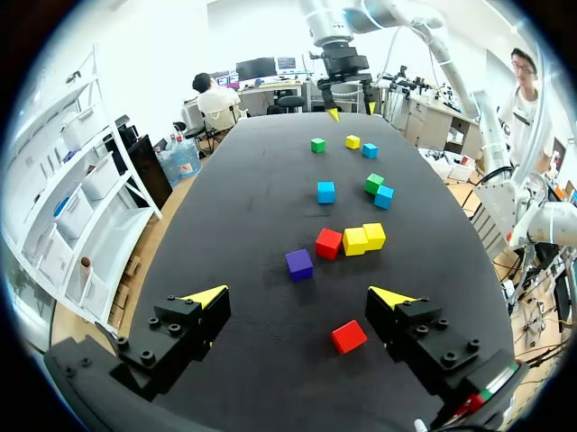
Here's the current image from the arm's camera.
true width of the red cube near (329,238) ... 1.3 inches
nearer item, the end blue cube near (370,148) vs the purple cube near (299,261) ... The purple cube
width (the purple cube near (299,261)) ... 1.2 inches
